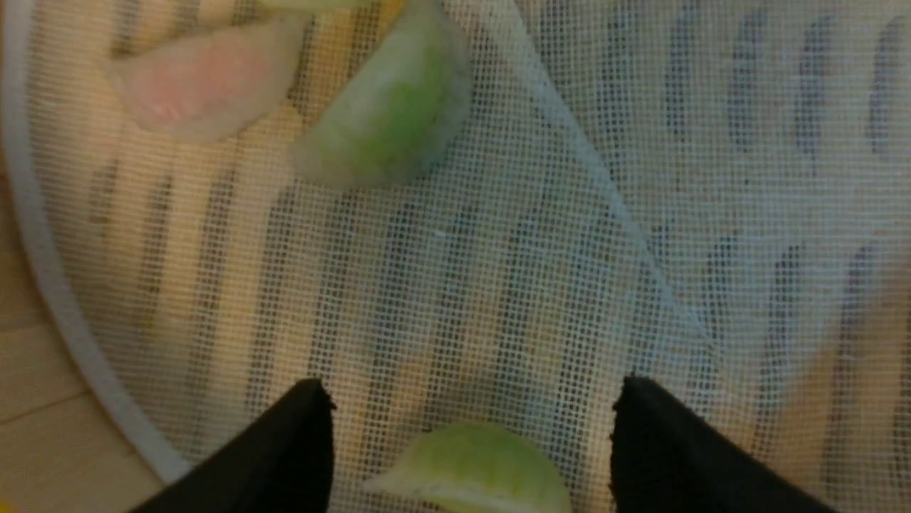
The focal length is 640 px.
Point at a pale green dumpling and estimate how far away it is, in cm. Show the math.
Pixel: (473, 470)
Endpoints: (391, 467), (556, 467)
Size in pixels = 556 - 391 = 165 px
Real size ≈ 3.4 cm
Depth = focal length × real size / size in pixels = 640 × 3.4 / 165 = 13.2 cm
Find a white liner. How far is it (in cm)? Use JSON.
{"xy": [640, 177], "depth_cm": 13.0}
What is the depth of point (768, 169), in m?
0.128
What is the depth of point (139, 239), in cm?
13.8
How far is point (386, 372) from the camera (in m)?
0.135
